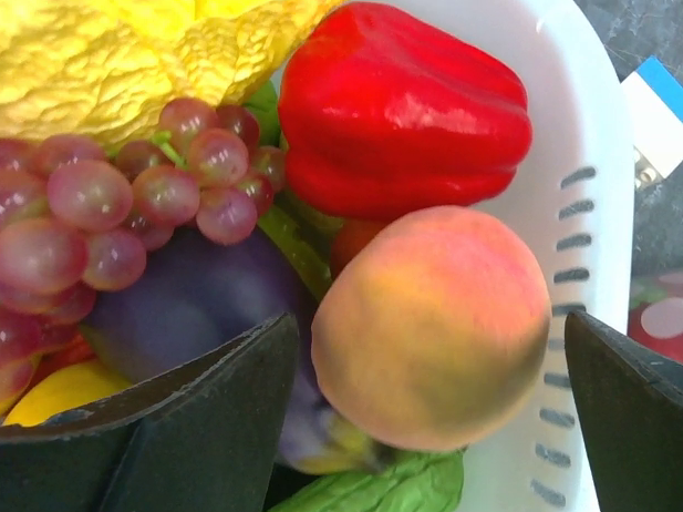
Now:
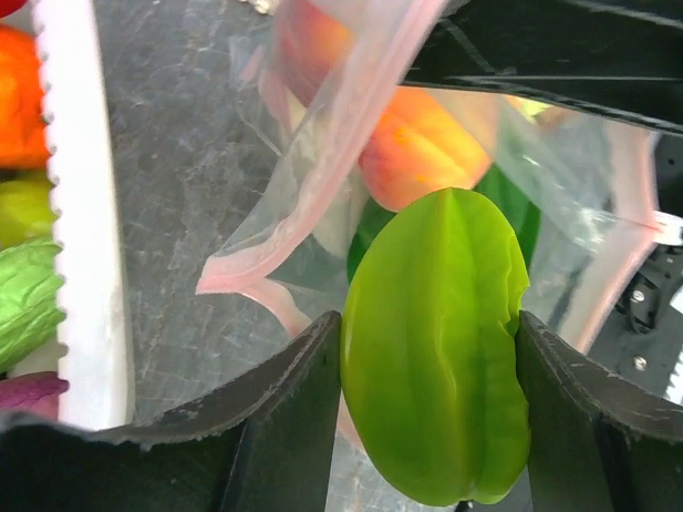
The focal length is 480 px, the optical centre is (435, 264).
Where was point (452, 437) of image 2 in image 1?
out of view
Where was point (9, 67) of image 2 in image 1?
hidden
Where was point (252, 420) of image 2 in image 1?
on the gripper
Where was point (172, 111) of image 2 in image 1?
hidden
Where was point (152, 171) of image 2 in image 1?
hidden
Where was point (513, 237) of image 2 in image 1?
out of view
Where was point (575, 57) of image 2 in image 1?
moved
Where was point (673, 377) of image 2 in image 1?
out of view
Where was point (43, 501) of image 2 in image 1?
on the gripper
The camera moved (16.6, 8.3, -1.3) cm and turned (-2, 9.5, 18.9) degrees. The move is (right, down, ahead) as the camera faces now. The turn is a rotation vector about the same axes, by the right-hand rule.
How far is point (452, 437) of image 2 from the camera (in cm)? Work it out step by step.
Match in image 1: out of view, so can't triangulate
Depth by eye ≈ 11.9 cm
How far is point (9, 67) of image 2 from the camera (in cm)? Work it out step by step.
Match in image 1: hidden, so can't triangulate
Depth by eye ≈ 22.0 cm
